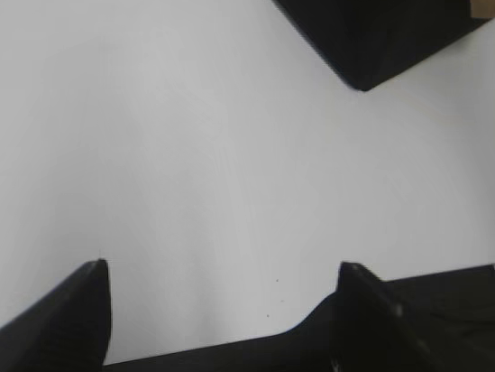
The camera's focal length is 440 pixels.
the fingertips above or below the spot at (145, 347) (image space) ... above
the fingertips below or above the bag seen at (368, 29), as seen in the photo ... below
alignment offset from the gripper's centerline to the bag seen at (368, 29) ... right: 11.7cm, up: 5.4cm
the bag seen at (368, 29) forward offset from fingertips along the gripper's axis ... 26.7cm
